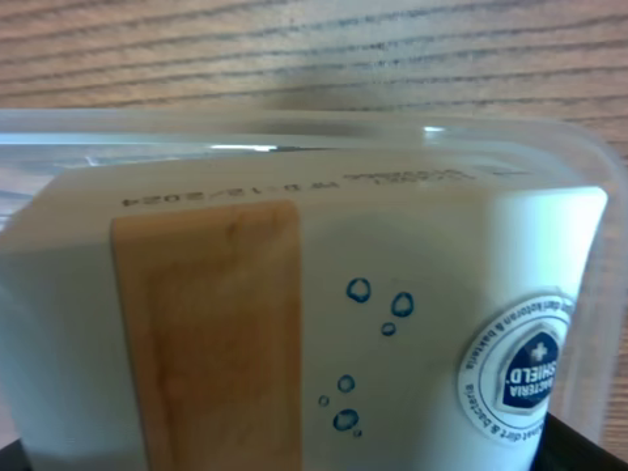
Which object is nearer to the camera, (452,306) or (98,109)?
(452,306)

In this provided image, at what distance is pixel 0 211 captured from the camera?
0.604ft

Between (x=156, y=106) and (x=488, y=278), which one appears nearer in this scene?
(x=488, y=278)

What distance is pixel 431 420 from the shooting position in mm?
63

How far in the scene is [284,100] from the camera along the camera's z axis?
0.167 m

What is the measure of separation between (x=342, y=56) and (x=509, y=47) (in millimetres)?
62

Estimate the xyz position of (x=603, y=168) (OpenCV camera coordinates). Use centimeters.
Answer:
(11.4, -2.7, 16.9)

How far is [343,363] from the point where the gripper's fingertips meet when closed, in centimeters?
4.0

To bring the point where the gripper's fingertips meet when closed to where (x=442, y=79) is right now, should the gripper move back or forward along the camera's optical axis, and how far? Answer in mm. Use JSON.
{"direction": "forward", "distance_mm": 68}

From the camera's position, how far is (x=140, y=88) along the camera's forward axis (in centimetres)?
16.9

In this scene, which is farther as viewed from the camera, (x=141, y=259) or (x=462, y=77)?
(x=462, y=77)

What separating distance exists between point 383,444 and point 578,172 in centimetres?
15.1

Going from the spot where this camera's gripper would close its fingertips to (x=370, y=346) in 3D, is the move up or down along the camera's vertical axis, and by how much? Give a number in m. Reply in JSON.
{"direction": "up", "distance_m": 0.019}

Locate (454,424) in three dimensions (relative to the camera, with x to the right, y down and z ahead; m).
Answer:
(0.021, 0.028, 0.064)

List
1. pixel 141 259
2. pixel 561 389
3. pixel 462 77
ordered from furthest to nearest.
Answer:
pixel 561 389, pixel 462 77, pixel 141 259

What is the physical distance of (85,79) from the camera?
16.8 centimetres

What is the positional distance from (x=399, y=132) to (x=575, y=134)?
0.221ft

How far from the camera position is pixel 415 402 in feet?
0.203

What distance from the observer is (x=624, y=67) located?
0.160 meters

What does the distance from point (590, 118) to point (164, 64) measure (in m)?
0.167

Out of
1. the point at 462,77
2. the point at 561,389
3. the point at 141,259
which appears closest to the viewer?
the point at 141,259

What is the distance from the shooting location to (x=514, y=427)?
0.064 meters

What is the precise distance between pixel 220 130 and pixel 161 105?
0.085ft

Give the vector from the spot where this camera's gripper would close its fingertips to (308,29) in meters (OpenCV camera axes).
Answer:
(0.001, -0.113, 0.066)

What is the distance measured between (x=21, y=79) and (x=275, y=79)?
0.106 metres

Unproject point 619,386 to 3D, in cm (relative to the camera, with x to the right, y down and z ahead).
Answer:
(13.7, 6.8, 19.3)

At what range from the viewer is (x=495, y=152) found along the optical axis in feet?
0.532
